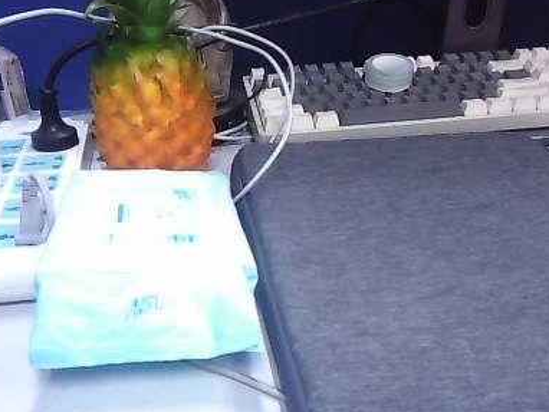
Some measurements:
Seen from the camera, the surface at <377, 116> lies further off than the surface at <523, 352> by about 29.4 centimeters.
The depth of the surface at <413, 214> is 45.0 centimeters.
Between the surface at <269, 297> and the surface at <361, 389>, the lens is nearest to the surface at <361, 389>.
